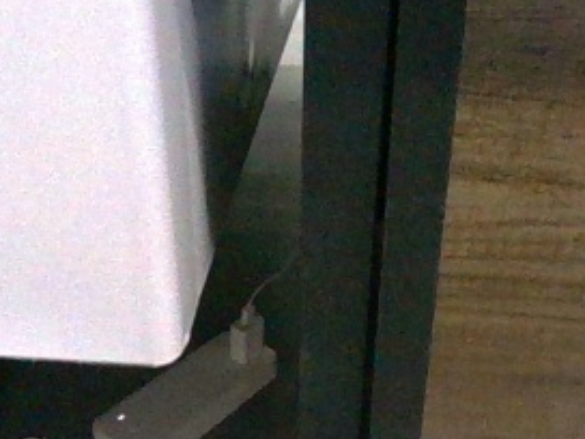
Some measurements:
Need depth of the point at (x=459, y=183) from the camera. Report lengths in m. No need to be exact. 0.41
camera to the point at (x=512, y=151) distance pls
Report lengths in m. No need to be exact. 0.40
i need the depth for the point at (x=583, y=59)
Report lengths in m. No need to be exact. 0.38
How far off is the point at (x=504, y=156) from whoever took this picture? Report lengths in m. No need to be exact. 0.40
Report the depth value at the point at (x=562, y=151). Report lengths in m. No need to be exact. 0.40
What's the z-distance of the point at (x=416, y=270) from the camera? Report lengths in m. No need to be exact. 0.44
